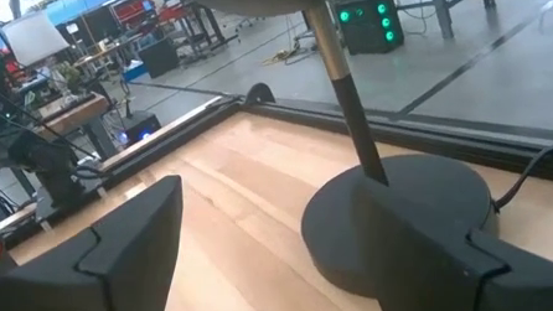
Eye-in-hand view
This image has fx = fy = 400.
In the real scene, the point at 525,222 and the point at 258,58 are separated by 4.45 m, point to point.
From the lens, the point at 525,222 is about 0.33 m away.
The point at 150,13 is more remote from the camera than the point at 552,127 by 3.21 m.
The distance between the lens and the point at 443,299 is 0.08 m.
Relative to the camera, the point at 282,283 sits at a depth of 0.36 m.
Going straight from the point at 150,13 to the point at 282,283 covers 5.35 m.
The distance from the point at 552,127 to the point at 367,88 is 1.31 m.
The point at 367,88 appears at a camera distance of 2.98 m.
